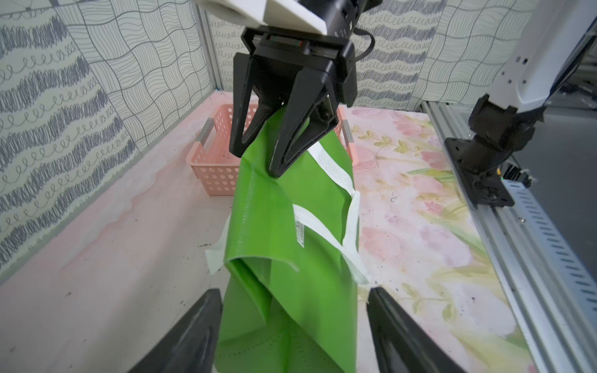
> How far across, left or right, is the pink basket @ [214, 165] from the jaws in cm? Digits only. Use signs: + is right.
-13.3
> What distance along the pointing axis separates the jaws from the pink basket @ [214, 165] in cm? Digits only.
26.2
